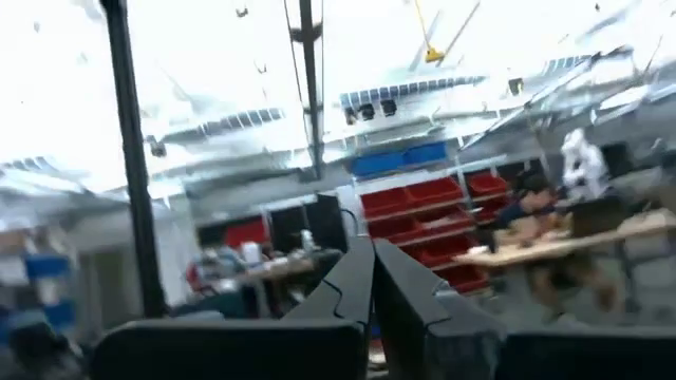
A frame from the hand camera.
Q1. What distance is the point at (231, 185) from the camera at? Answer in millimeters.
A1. 3963mm.

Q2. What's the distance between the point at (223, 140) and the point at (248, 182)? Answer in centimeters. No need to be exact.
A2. 54cm.

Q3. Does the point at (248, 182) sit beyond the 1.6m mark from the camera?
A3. Yes.

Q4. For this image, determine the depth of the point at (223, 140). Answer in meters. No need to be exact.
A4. 3.82m.

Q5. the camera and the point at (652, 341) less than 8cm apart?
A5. Yes.

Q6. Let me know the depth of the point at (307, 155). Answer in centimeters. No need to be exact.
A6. 386cm.

